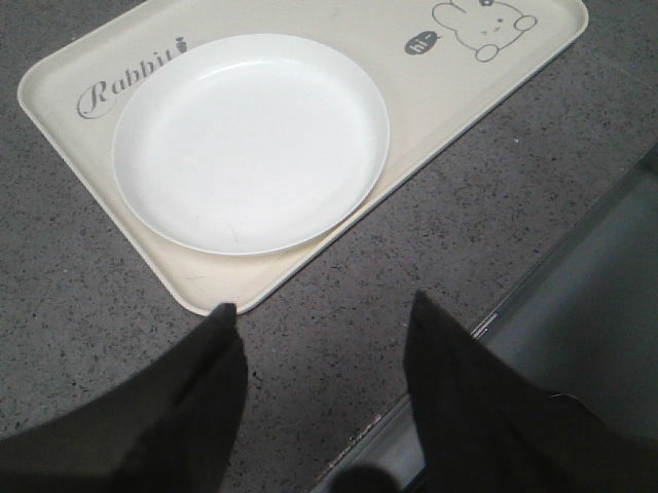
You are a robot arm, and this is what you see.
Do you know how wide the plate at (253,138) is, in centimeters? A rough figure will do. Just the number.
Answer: 18
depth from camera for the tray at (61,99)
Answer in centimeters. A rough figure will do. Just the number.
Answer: 38
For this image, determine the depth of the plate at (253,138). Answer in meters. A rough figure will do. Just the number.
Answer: 0.35
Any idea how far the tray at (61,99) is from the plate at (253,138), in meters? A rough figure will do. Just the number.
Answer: 0.15
